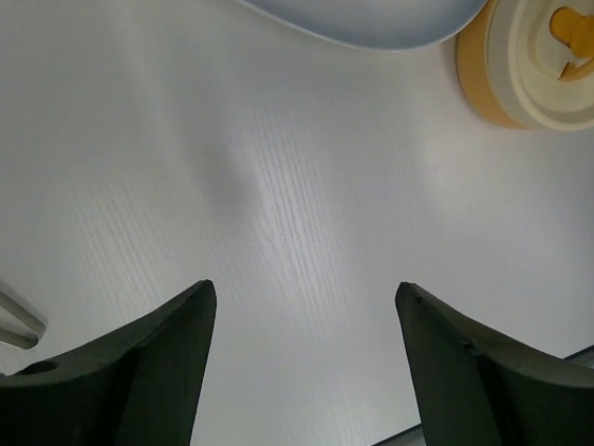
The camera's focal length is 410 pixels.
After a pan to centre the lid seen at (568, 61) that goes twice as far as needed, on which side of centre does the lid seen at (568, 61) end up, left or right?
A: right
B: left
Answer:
B: left
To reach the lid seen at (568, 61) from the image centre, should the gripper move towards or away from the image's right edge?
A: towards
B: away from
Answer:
A: towards
